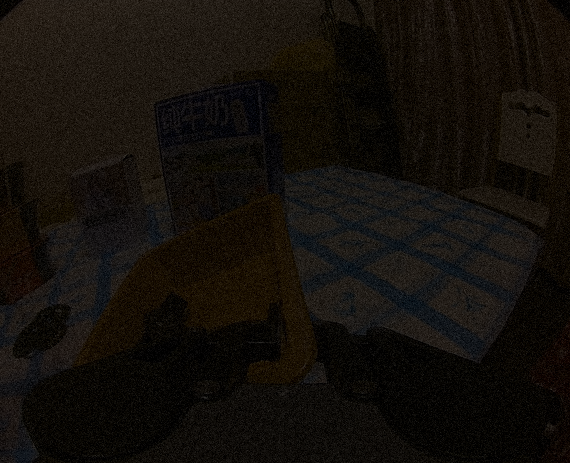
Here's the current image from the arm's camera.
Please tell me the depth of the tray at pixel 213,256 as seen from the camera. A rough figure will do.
336 millimeters
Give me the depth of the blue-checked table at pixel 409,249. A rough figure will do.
401 millimeters
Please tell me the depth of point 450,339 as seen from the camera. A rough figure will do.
222 millimeters
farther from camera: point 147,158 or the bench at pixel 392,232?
Point 147,158
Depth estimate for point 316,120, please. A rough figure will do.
926 millimeters
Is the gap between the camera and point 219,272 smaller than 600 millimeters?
Yep
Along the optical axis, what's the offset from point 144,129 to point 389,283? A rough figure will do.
-738 millimeters
